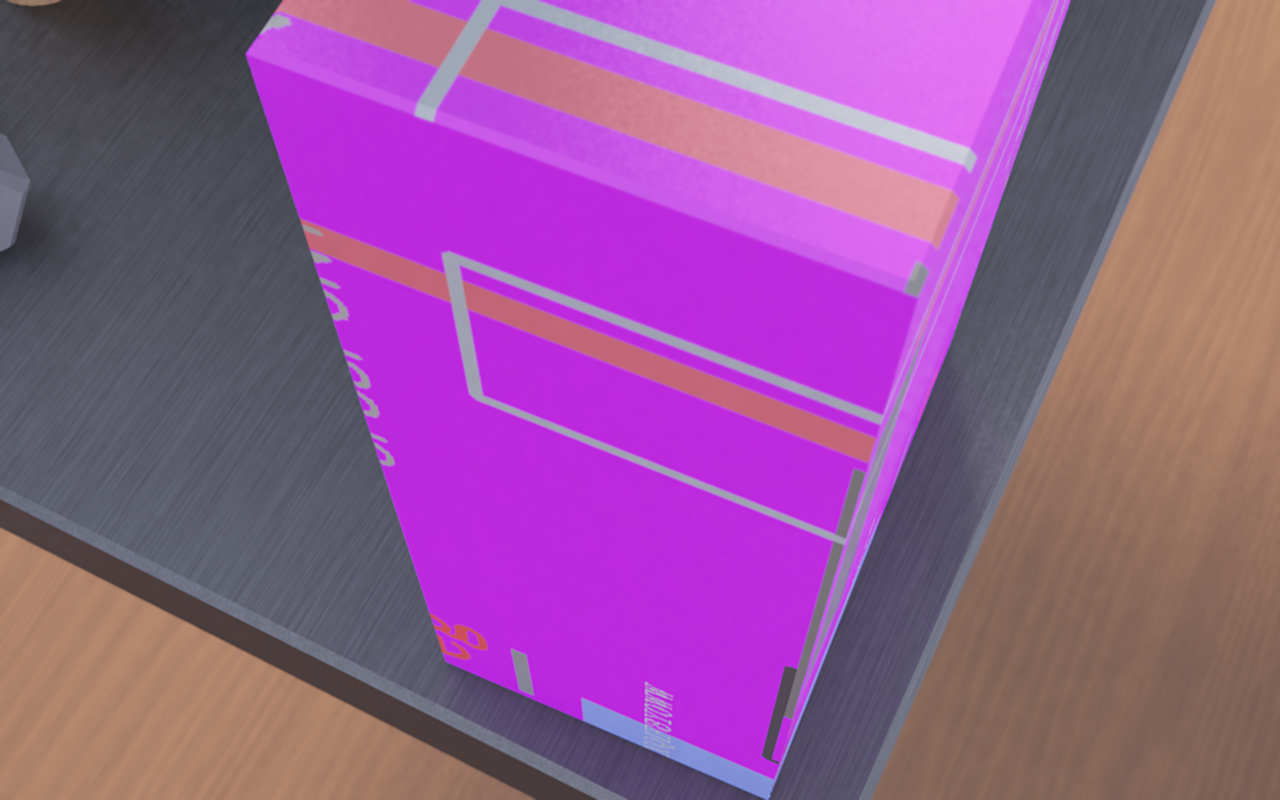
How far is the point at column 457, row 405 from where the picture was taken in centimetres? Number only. 19.2
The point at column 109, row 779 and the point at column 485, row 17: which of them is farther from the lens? point at column 109, row 779
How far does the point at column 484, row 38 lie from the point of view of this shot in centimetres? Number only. 14.4
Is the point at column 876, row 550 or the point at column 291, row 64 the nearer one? point at column 291, row 64
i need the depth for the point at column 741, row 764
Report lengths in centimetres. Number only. 27.2
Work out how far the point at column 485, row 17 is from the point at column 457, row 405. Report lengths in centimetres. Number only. 5.9
